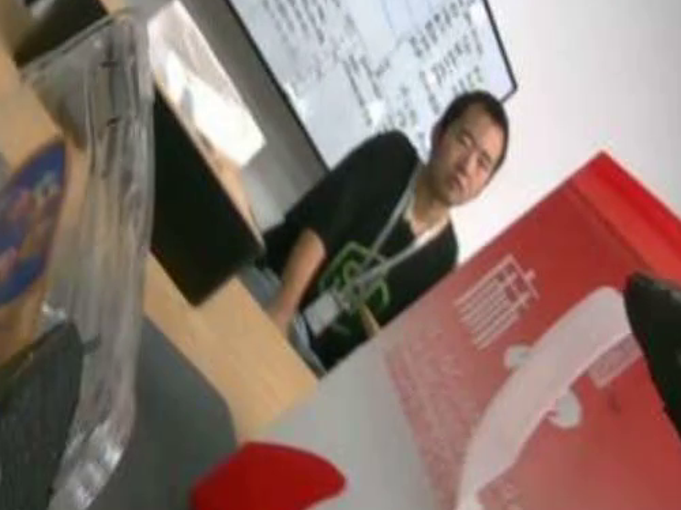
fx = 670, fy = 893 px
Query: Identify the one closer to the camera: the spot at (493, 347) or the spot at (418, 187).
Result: The spot at (493, 347).
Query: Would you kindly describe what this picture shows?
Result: The picture shows a slightly blurry, tilted indoor scene with a red-and-white package with a white handle up close, clear plastic on the left, and a seated man in front of a board covered in writing.
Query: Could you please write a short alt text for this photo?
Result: A tilted view of a man in a black T-shirt and lanyard sitting by a desk, with a red-and-white package with a handle in the foreground.
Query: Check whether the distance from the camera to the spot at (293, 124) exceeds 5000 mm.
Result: No.
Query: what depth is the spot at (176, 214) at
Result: 561 mm.
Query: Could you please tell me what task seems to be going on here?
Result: A gripper seems to be near a red-and-white package with a handle, perhaps to pick it up or move it, though the exact task isn't clear.
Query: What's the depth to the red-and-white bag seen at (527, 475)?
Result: 296 mm.
